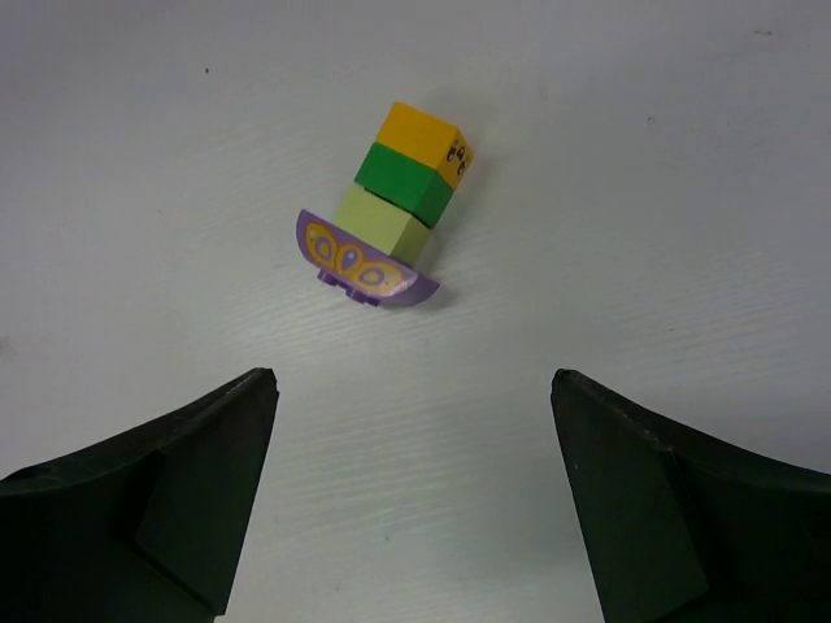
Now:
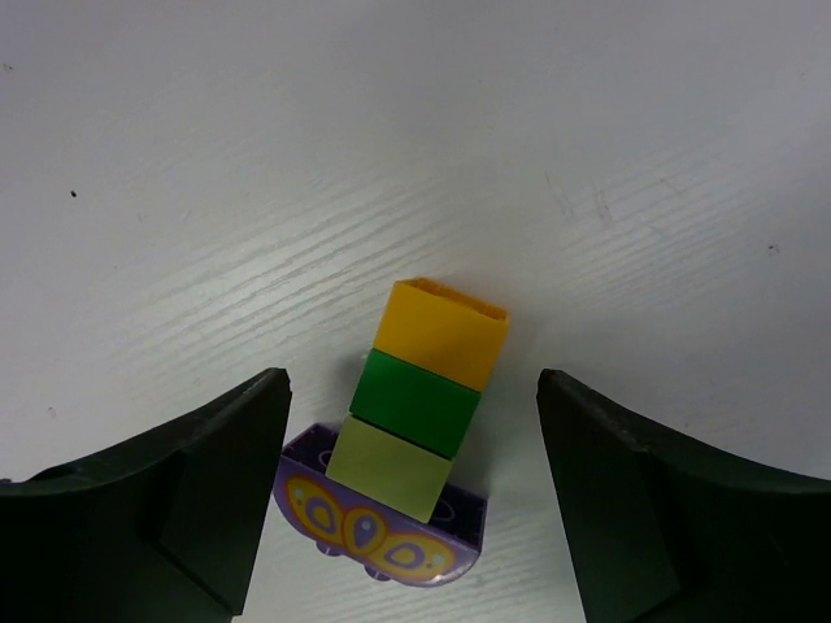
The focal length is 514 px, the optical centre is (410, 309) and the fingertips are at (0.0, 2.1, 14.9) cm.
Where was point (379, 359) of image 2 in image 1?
[376, 148]
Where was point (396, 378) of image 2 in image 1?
[385, 160]
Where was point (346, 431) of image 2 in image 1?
[349, 193]
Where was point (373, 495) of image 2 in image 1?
[358, 236]
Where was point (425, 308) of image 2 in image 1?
[408, 117]
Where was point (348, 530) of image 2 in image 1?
[339, 258]
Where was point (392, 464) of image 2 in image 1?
[374, 214]
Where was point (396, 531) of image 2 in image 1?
[369, 260]
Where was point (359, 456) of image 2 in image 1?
[354, 210]
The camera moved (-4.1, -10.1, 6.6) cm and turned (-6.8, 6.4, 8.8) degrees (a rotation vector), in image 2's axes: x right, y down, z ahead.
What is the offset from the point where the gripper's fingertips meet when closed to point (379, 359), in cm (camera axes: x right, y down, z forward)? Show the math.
In image 1: (376, 148)
Lens distortion: small
Corrected for the turn = (376, 148) rotated by (6.8, -6.4, -8.8) degrees = (284, 87)
Disparity in y = 87 - 359 = -272 px
Pixels from centre = 87 - 309 = -222 px
Depth = (focal length * move down - pixels from centre * move ahead) / disparity = (514 * (-10.1) - (-222) * 6.6) / (-272) = (-5191.4 - (-1465.2)) / (-272) = -3726.2 / (-272) = 13.7 cm
Right of the camera = (x - centre x) * depth / focal length = (379 - 410) * 13.7 / 514 = -0.8 cm
Down from the camera = (y - centre y) * depth / focal length = (359 - 309) * 13.7 / 514 = 1.3 cm
Offset = (right, down, depth) - fingertips = (-0.8, 1.3, 13.7) - (0.0, 2.1, 14.9) = (-0.8, -0.8, -1.2) cm
Is that point where the fingertips would close? maybe
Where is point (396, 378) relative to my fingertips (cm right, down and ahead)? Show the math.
In image 1: (385, 160)
Lens distortion: small
Corrected for the turn = (385, 160) rotated by (6.8, -6.4, -8.8) degrees = (296, 99)
Disparity in y = 99 - 378 = -279 px
Pixels from centre = 99 - 309 = -210 px
Depth = (focal length * move down - pixels from centre * move ahead) / disparity = (514 * (-10.1) - (-210) * 6.6) / (-279) = (-5191.4 - (-1386)) / (-279) = -3805.4 / (-279) = 13.6 cm
Right of the camera = (x - centre x) * depth / focal length = (396 - 410) * 13.6 / 514 = -0.4 cm
Down from the camera = (y - centre y) * depth / focal length = (378 - 309) * 13.6 / 514 = 1.8 cm
Offset = (right, down, depth) - fingertips = (-0.4, 1.8, 13.6) - (0.0, 2.1, 14.9) = (-0.4, -0.3, -1.3) cm
Is that point where the fingertips would close? maybe
